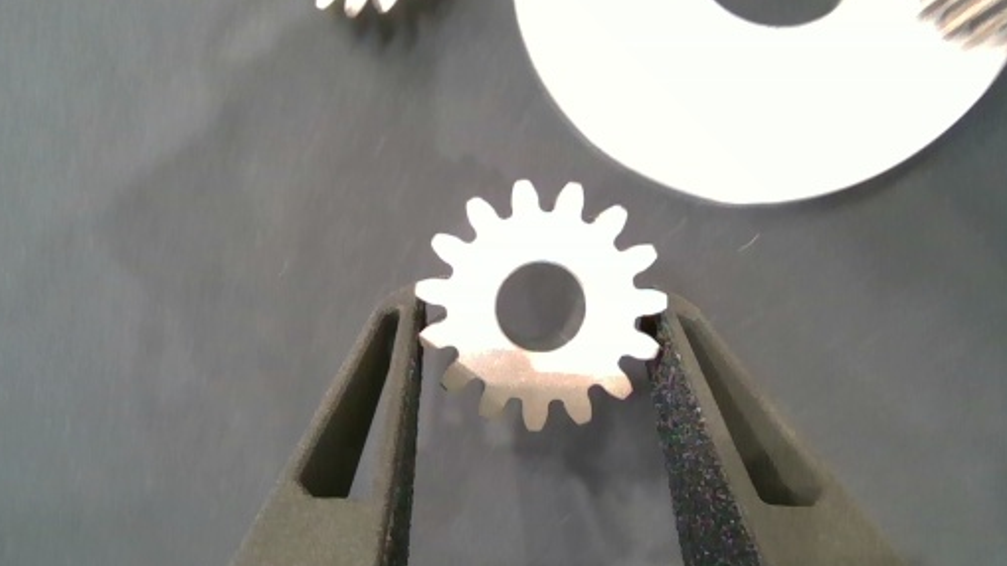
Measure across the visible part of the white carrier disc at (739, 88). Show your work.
Real size ≈ 12.2 cm
Edges: (547, 88), (988, 88)
Size in the image = 988 - 547 = 441 px
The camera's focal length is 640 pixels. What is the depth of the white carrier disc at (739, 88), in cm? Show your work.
Depth = focal length * real size / size in the image = 640 * 12.2 / 441 = 17.7 cm
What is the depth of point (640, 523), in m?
0.19
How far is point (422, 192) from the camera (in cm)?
18.8
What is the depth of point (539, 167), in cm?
18.7
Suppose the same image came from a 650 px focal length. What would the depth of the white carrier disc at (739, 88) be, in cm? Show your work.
Depth = focal length * real size / size in the image = 650 * 12.2 / 441 = 18.0 cm
